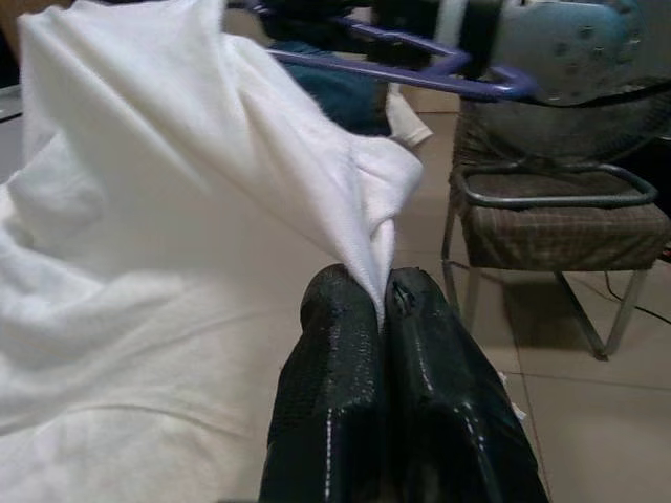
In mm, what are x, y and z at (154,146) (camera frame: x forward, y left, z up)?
(131, 57, 34)

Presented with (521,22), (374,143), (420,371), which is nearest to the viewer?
(420,371)

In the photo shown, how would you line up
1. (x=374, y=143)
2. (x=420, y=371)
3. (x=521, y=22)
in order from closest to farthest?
(x=420, y=371) < (x=374, y=143) < (x=521, y=22)

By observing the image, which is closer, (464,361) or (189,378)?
(464,361)

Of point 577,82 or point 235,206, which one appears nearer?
point 235,206

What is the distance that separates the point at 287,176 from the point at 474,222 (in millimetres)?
903

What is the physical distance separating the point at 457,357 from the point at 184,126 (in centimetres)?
10.0

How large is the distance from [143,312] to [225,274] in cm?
3.9

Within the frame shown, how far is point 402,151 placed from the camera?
0.120 m

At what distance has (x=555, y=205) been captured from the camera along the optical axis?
939 mm

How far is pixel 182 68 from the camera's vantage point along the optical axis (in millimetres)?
129

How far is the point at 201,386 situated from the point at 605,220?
991 millimetres

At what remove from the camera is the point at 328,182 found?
0.092 meters

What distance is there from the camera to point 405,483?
0.061m

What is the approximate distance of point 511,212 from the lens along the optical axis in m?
0.935

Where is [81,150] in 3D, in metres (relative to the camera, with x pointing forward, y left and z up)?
(0.159, 0.097, 0.039)

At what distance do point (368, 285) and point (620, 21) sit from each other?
0.221 m

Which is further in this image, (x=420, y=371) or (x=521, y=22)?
(x=521, y=22)

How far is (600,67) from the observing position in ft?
0.716

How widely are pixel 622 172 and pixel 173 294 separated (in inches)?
45.79

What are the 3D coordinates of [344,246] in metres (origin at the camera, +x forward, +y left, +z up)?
(0.083, -0.001, 0.001)

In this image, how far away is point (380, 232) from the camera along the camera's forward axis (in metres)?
0.093

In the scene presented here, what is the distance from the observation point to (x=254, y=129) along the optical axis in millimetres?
109
